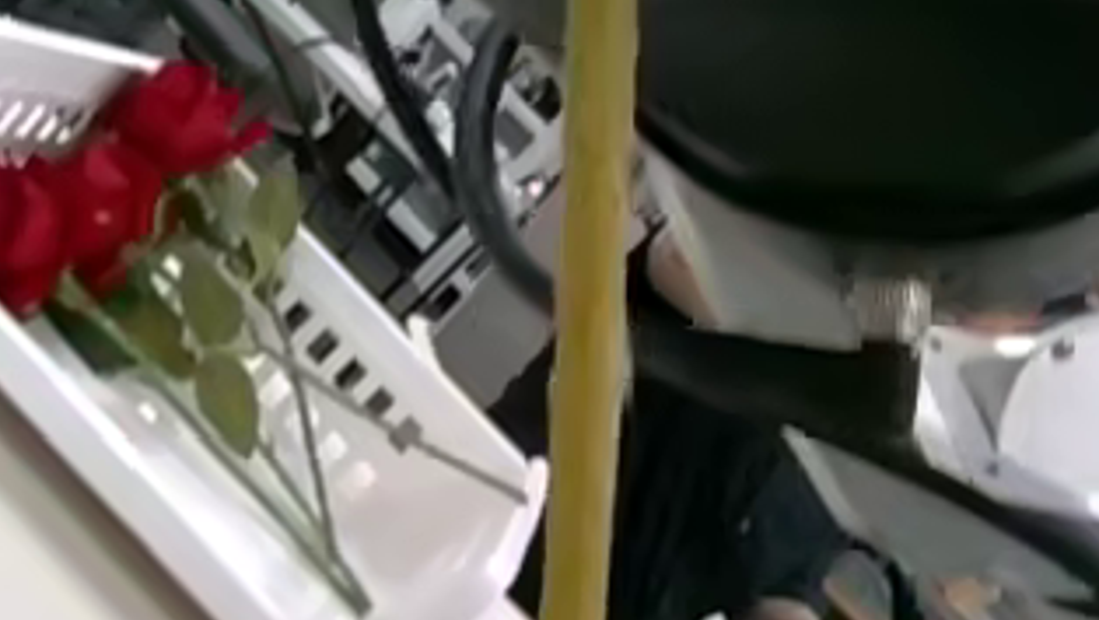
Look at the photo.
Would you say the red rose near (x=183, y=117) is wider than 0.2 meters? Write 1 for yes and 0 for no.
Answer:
0
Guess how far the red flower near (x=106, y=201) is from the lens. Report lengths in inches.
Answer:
The depth is 27.8 inches.
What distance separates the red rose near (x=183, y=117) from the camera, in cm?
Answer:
That's 78.7 centimeters.
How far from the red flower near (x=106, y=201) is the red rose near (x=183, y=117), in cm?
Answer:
Around 9.7 centimeters.
